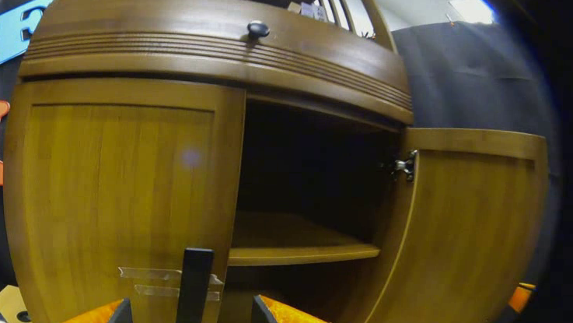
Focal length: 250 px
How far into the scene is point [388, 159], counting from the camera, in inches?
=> Around 14.8 in.
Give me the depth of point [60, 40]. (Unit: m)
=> Approximately 0.159 m.
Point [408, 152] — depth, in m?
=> Maybe 0.337 m.
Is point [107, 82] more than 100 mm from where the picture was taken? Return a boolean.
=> True
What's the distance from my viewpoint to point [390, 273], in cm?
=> Estimated at 32.0 cm.
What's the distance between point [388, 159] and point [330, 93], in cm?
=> Roughly 15.9 cm.
